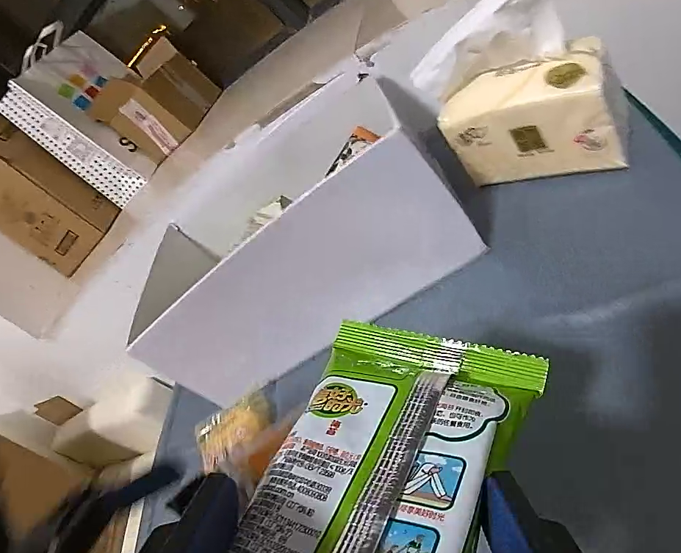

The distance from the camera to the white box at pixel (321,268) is 31.7 centimeters.
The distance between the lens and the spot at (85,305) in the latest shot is 76.2 centimeters.
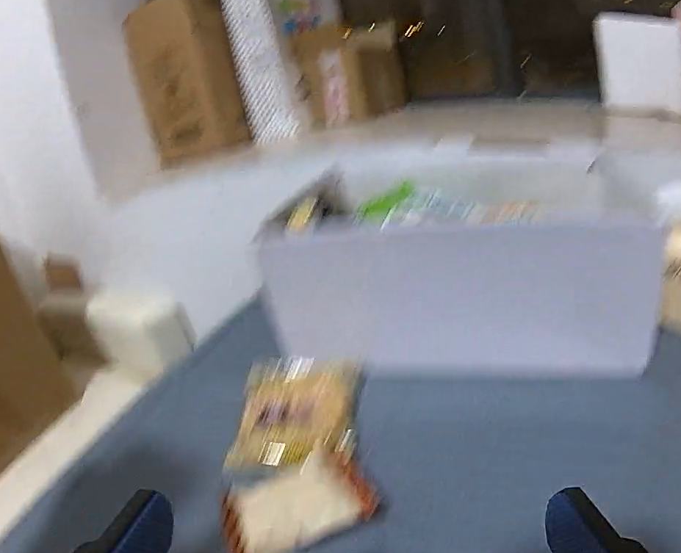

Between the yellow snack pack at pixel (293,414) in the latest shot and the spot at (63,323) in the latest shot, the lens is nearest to the yellow snack pack at pixel (293,414) in the latest shot.
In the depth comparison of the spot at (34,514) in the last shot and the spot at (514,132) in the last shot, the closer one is the spot at (34,514) in the last shot.
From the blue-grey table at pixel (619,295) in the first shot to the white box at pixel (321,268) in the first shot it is 19.7 centimeters.
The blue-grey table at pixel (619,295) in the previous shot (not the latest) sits 23.0 centimeters from the camera.
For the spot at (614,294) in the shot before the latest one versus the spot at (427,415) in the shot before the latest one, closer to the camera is the spot at (427,415) in the shot before the latest one.
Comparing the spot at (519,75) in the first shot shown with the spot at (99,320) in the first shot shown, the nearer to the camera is the spot at (519,75) in the first shot shown.
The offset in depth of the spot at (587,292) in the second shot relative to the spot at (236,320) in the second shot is -21.0 centimeters.
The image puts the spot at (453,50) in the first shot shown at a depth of 29.5 centimeters.
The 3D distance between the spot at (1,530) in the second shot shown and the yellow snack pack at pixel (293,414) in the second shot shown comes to 69.1 centimeters.
